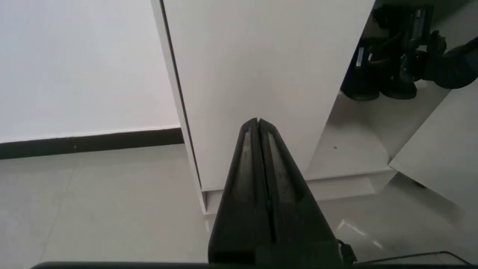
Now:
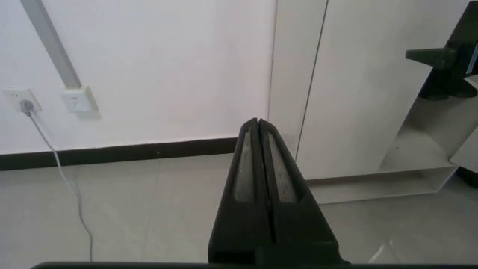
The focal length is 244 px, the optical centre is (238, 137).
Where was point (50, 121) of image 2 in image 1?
out of view
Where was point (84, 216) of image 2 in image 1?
out of view
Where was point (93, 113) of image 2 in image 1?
out of view
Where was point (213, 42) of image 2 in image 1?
[94, 13]
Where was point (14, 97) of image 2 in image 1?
out of view
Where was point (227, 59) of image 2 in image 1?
[119, 36]
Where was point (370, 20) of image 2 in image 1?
out of view
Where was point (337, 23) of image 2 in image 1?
out of view
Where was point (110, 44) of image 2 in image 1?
out of view
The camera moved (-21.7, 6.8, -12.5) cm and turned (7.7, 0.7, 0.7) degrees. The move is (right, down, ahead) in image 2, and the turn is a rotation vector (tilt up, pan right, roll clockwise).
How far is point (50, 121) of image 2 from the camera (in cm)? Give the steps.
Same point in image 1: out of view, so can't triangulate
Depth ≈ 66.4 cm
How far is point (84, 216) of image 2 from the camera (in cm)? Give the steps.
Same point in image 1: out of view, so can't triangulate
Depth ≈ 66.6 cm
